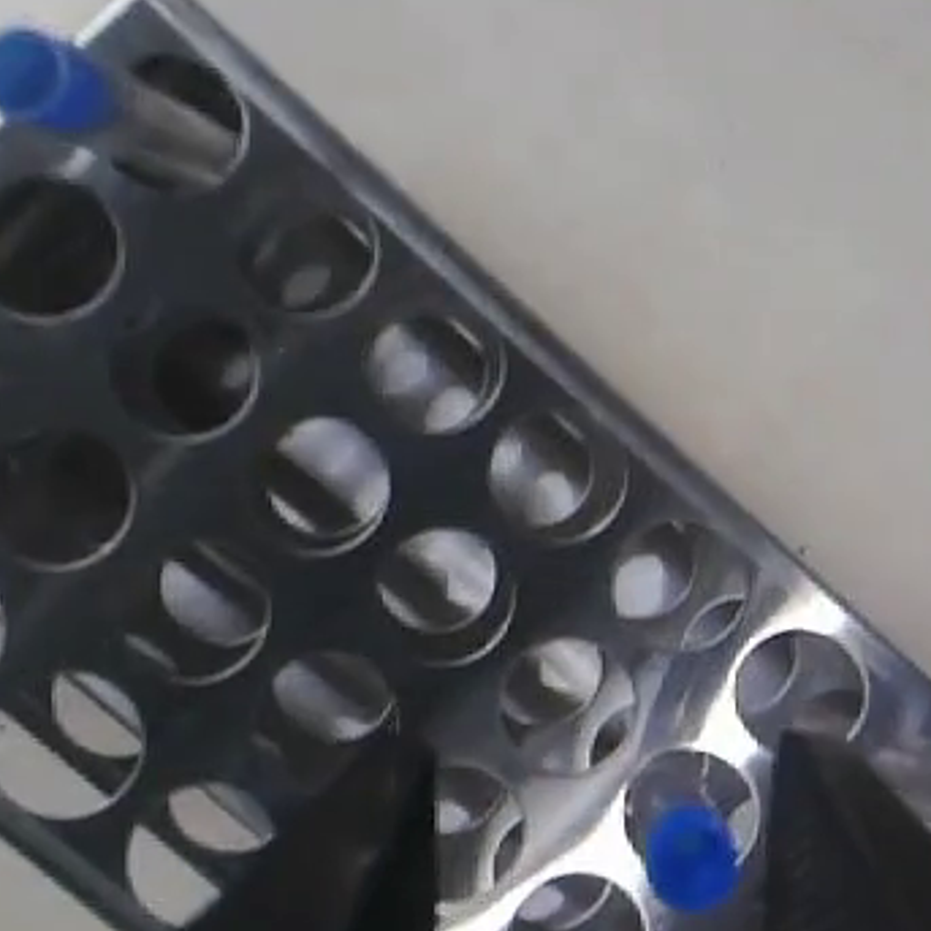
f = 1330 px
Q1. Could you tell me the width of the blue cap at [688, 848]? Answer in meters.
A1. I'd put it at 0.013 meters.

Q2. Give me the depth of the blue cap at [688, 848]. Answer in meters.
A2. 0.181 meters, roughly.

